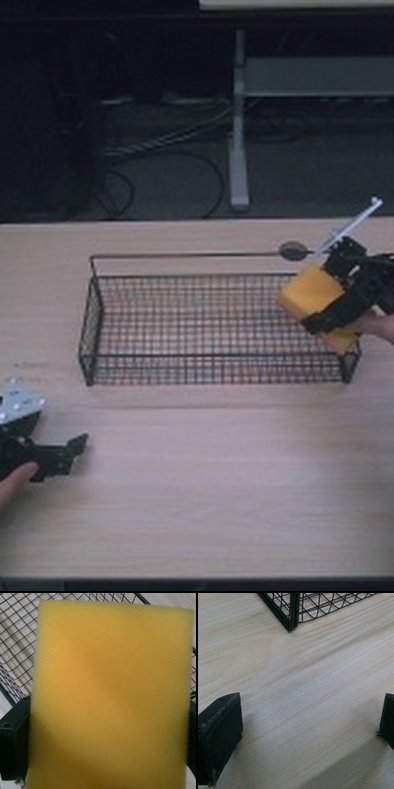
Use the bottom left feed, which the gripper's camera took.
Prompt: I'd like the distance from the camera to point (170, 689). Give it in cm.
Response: 7.3

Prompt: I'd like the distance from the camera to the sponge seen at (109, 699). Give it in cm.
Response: 7.1

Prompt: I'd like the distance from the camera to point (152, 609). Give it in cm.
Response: 7.0

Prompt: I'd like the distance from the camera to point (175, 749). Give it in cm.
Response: 7.5

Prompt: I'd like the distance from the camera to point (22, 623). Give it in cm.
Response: 23.4

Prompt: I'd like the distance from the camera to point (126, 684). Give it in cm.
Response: 7.1

